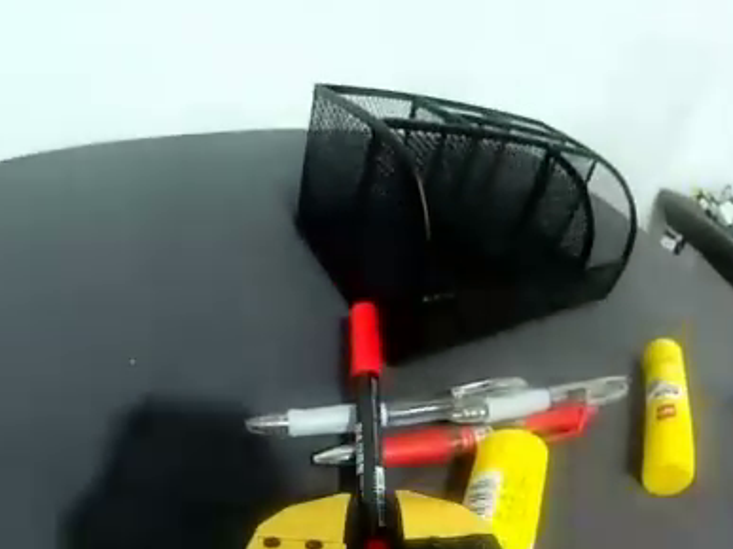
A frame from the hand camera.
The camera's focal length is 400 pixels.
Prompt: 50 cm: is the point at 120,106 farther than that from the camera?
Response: No.

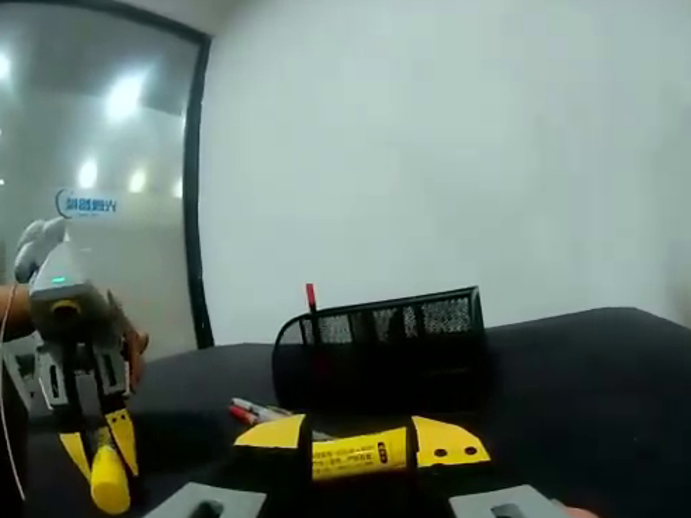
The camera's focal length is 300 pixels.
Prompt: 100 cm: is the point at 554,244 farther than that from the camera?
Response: No.

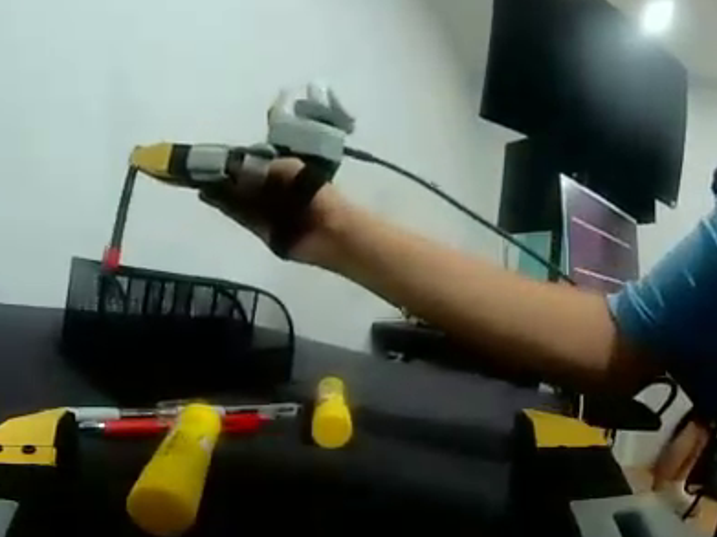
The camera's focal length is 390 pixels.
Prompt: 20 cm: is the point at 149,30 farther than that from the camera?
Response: Yes.

